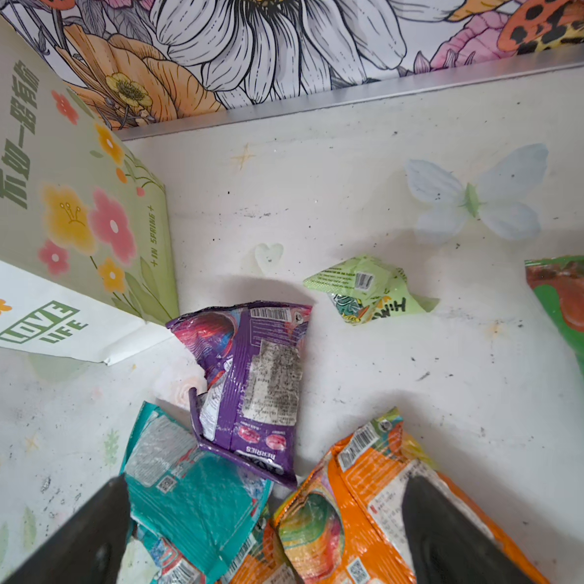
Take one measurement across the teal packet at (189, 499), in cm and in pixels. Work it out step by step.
Real span: about 12.5 cm
Edge pixels: (124, 457), (247, 537)
Apparent span = sqrt((247 - 124)^2 + (537 - 457)^2) = 147 px
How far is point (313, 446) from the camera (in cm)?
27.4
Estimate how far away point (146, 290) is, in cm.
33.2
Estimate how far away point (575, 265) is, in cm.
20.3
